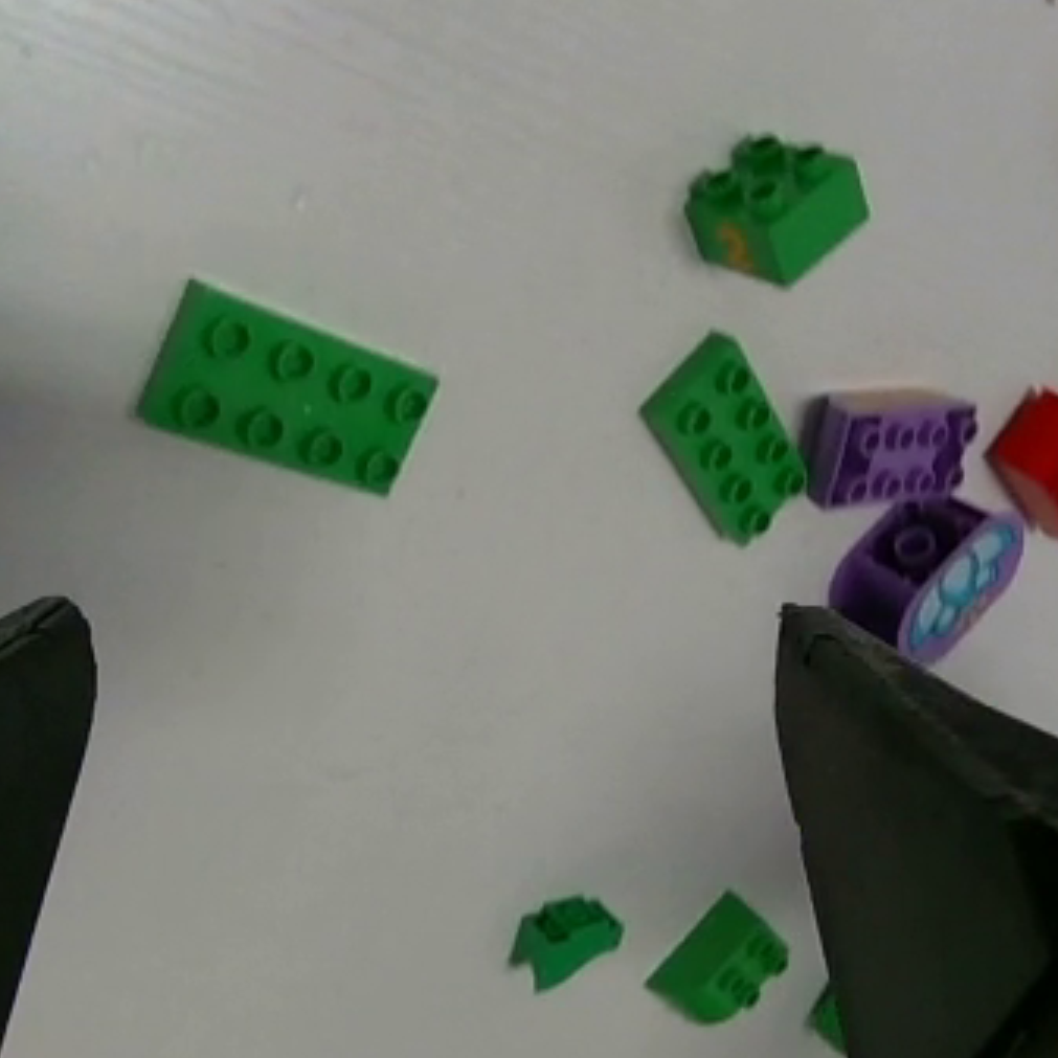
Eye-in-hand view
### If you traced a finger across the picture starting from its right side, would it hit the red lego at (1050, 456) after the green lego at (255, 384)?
no

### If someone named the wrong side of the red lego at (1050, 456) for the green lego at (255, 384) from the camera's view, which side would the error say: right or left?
right

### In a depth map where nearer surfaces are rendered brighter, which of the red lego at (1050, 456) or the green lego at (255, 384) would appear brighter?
the green lego

